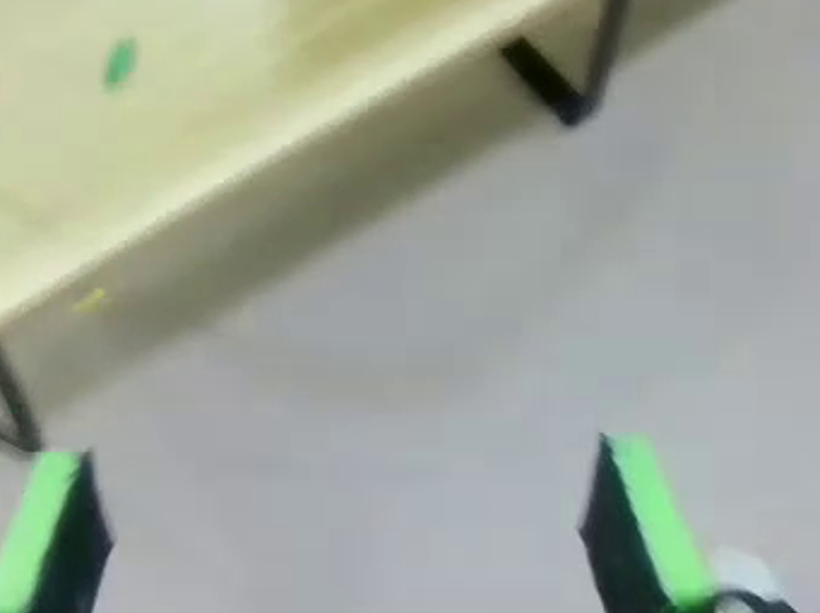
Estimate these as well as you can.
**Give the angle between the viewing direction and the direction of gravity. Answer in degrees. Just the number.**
18

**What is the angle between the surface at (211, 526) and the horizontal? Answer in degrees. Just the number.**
0

